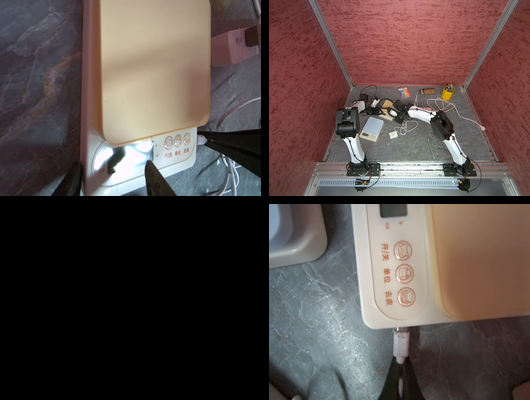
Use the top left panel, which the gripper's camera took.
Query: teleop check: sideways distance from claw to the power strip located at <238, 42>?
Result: right by 182 mm
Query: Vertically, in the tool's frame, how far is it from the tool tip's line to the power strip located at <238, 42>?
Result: up by 70 mm
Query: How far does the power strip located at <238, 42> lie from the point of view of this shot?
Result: roughly 183 mm
